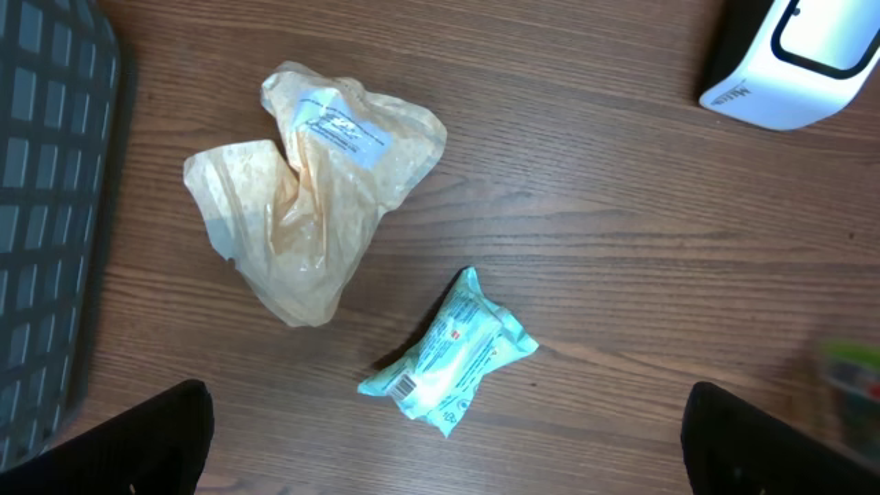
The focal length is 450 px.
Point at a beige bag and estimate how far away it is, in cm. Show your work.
Location: (292, 219)
Endpoints: (238, 268), (362, 86)
Span in pixels = √((362 - 238)² + (268 - 86)²) = 220 px
Real span ≈ 16.0 cm
Distance from the camera = focal length · real span / span in pixels = 450 · 16.0 / 220 = 32.7 cm
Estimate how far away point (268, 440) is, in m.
0.376
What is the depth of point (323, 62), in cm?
35.8
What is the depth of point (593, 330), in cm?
38.6
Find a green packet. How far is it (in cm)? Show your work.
Location: (477, 338)
Endpoints: (401, 408), (503, 306)
Span in pixels = √((503 - 401)² + (408 - 306)²) = 144 px
Real span ≈ 11.3 cm
Distance from the camera = focal length · real span / span in pixels = 450 · 11.3 / 144 = 35.3 cm
